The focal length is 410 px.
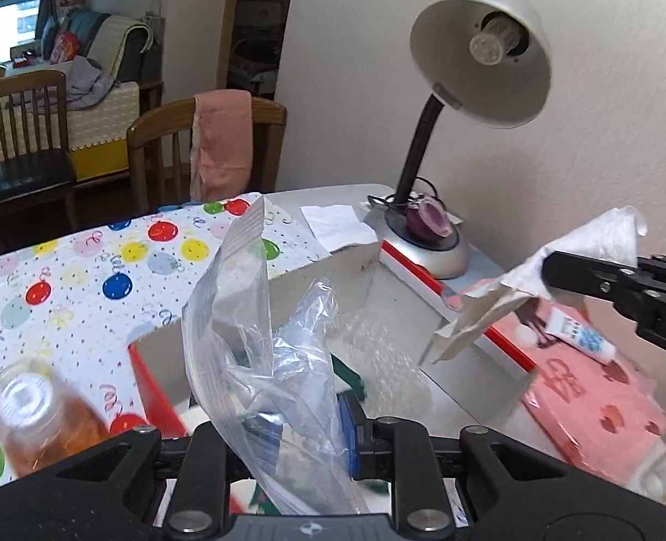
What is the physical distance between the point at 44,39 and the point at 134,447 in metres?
4.321

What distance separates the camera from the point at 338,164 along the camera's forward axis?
38.54 inches

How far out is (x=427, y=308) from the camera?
0.407 meters

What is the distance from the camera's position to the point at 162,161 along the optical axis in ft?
3.069

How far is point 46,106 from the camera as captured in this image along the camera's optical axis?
49.10 inches

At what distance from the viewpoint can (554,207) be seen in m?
0.599

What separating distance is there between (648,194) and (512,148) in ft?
0.813

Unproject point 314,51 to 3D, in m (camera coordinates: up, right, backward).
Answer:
(0.549, -0.040, -0.918)

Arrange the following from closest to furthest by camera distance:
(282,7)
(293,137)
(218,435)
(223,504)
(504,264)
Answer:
(223,504) < (218,435) < (504,264) < (293,137) < (282,7)

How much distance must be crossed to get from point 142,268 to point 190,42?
1.698 meters

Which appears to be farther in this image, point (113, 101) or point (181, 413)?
point (113, 101)

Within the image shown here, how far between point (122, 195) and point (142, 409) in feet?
5.669

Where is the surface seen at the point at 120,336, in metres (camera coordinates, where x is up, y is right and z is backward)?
(-0.068, -0.227, -0.391)

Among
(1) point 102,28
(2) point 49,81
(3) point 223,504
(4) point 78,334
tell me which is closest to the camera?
(3) point 223,504

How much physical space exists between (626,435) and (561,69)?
0.530 m

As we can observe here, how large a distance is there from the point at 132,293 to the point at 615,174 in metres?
0.690

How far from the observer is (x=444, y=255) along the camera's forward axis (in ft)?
1.915

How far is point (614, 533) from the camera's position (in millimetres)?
44

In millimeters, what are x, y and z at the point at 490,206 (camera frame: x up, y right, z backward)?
(119, 285, -696)

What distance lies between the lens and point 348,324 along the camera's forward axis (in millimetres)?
462

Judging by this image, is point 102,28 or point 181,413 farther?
point 102,28

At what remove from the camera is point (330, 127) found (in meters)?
0.963

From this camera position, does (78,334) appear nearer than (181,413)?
No
